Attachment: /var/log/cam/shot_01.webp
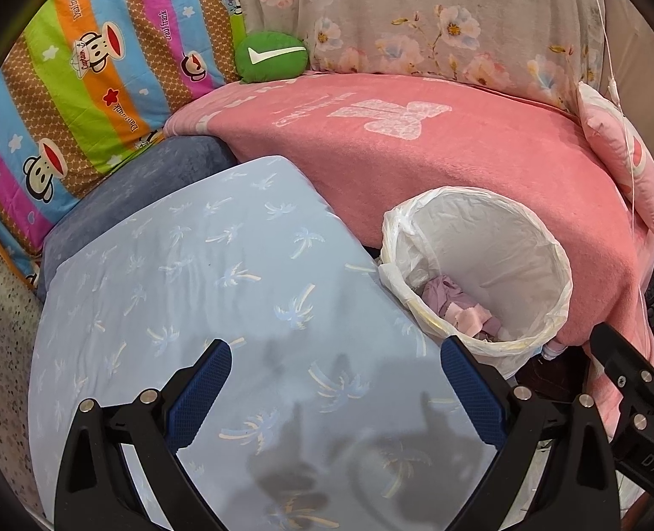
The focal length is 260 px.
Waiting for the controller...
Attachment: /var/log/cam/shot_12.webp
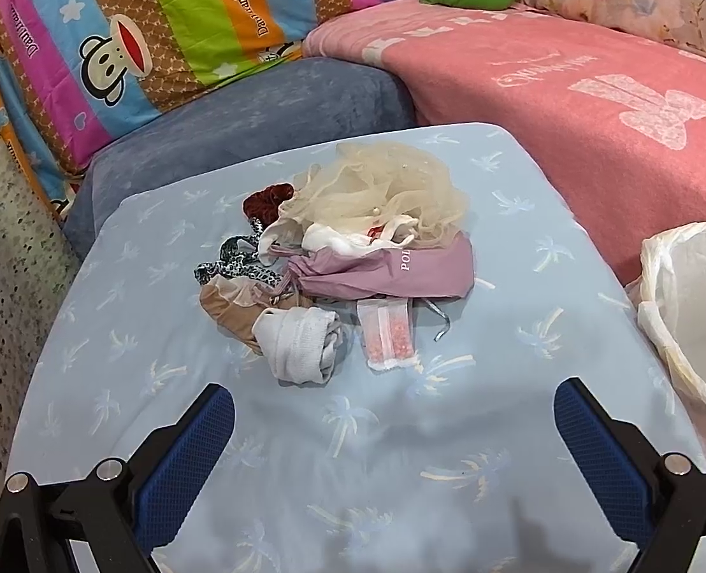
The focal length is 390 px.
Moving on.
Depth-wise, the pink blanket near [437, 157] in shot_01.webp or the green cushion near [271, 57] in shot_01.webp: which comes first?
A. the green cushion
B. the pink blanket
B

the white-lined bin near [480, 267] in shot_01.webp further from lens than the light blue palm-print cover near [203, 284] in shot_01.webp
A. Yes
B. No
A

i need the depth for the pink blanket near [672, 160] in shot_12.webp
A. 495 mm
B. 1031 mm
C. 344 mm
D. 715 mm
C

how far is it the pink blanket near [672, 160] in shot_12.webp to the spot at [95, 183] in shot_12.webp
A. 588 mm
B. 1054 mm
B

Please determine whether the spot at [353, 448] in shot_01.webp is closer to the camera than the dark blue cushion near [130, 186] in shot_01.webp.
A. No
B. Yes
B

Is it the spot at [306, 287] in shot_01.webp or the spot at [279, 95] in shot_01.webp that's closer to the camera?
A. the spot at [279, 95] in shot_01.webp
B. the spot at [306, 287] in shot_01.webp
B

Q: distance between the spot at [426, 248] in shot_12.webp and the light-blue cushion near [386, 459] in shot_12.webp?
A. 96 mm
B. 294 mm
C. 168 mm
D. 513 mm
C

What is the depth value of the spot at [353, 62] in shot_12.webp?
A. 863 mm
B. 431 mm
A

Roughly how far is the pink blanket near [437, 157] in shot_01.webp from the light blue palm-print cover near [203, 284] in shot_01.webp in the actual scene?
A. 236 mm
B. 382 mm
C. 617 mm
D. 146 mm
B

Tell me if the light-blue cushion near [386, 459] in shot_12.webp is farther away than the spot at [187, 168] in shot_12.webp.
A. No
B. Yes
A

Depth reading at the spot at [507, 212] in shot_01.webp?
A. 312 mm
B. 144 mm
A

